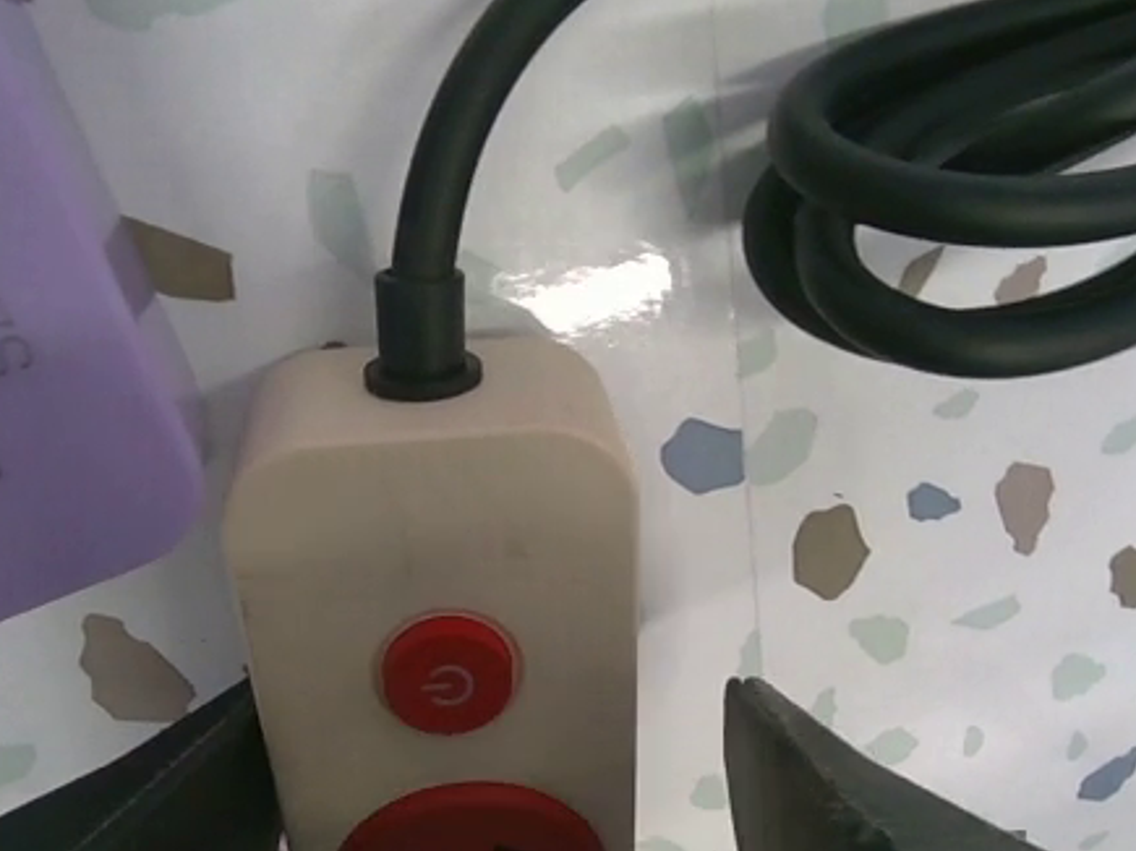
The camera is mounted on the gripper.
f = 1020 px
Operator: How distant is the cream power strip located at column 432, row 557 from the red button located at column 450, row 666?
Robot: 13 millimeters
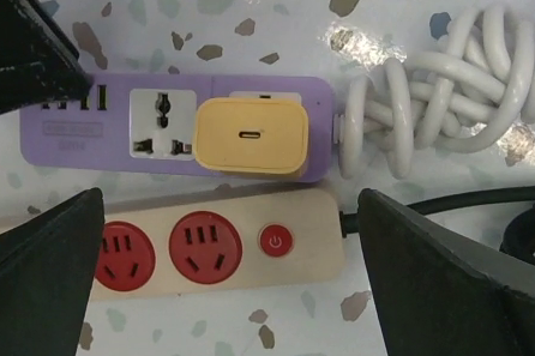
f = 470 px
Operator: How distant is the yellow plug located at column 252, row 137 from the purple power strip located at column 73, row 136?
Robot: 108 millimeters
